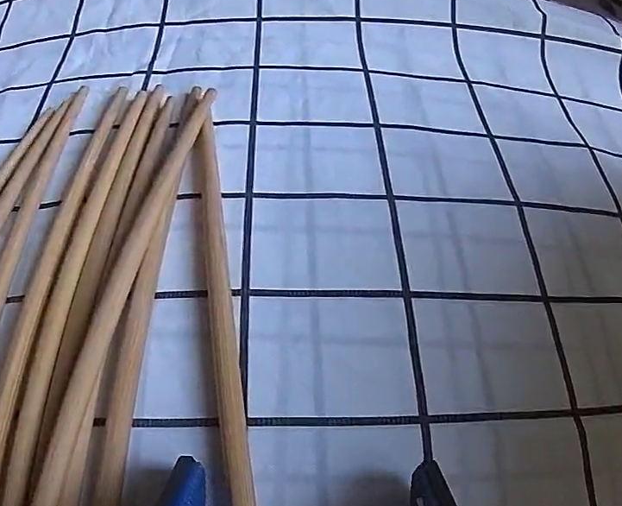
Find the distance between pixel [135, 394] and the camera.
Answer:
12.9 centimetres
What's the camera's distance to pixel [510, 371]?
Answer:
14.2 centimetres
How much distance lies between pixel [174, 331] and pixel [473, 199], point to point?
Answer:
11.0 centimetres
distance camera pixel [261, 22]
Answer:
24.2 centimetres
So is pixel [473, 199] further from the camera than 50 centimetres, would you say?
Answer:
No
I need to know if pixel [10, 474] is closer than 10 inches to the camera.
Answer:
Yes
